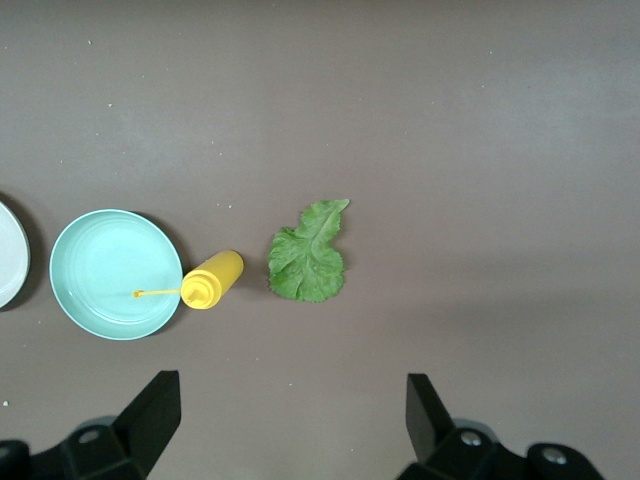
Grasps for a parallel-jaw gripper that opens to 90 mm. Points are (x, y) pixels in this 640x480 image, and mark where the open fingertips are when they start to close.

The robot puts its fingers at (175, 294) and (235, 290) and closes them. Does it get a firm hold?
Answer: Yes

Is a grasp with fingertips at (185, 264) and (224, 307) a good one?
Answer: Yes

